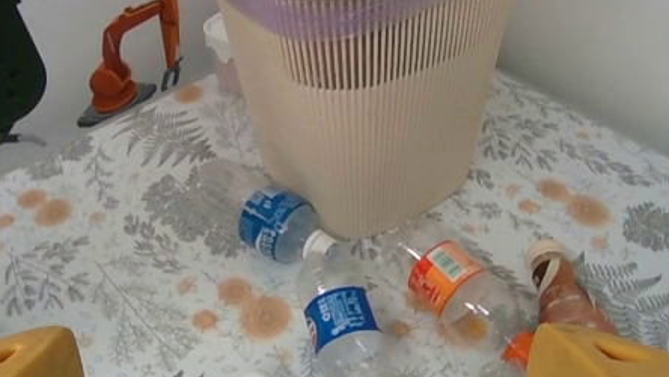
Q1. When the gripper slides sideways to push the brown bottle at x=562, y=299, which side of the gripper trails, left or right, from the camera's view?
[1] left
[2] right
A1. [1]

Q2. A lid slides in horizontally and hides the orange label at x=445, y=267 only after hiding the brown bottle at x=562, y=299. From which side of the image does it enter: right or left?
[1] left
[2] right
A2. [2]

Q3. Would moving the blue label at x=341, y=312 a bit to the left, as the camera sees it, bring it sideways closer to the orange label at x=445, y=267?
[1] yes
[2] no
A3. [2]

